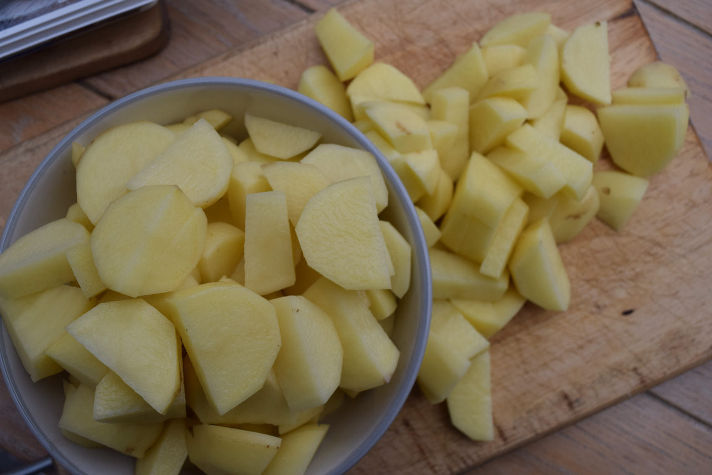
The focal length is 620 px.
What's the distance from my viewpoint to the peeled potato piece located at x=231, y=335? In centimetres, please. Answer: about 26.9 centimetres
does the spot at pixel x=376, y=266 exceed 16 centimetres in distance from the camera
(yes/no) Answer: yes
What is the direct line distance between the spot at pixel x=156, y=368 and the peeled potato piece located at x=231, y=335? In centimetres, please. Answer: about 3.4 centimetres
